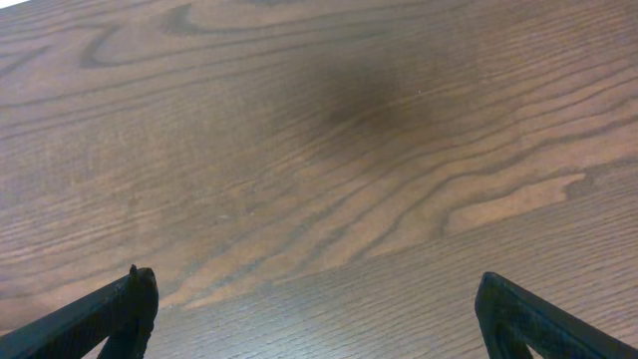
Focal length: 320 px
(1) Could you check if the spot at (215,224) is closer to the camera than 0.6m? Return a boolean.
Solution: True
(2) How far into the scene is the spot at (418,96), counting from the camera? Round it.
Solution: Approx. 0.29m.
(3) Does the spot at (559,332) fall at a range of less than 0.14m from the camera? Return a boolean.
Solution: True
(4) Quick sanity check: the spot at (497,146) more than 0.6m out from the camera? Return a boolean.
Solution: False
